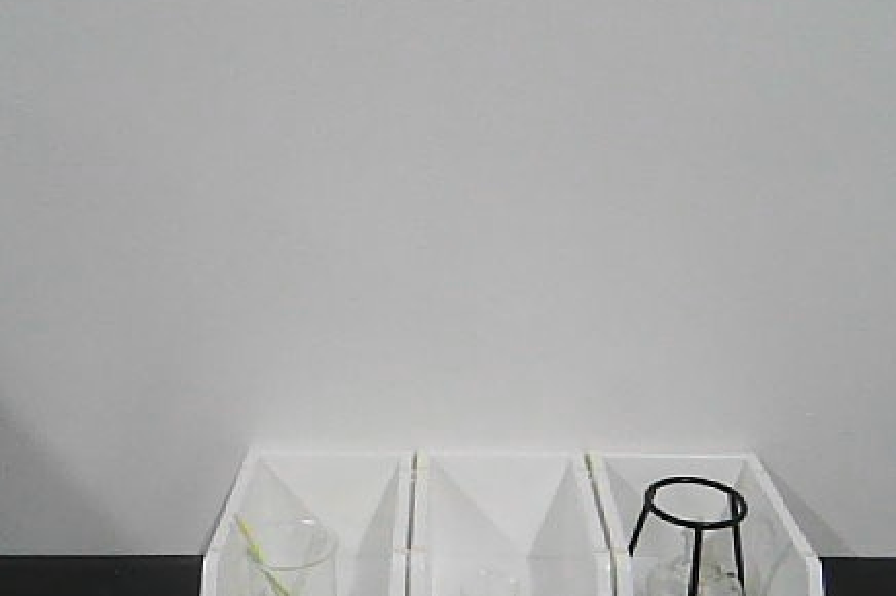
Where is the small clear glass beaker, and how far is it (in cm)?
(488, 592), 90.4 cm
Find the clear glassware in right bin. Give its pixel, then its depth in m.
(689, 590), 0.858 m
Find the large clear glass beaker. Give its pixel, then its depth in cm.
(286, 562), 95.8 cm
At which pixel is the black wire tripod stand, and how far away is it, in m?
(648, 508), 0.927 m
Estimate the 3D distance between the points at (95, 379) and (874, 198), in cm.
69.3
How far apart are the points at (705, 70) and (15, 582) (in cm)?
75.5
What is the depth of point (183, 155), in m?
0.831
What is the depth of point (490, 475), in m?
0.935
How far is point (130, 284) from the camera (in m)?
0.873
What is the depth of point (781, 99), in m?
0.814
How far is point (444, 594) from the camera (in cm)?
92.0
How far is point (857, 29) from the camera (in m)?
0.789
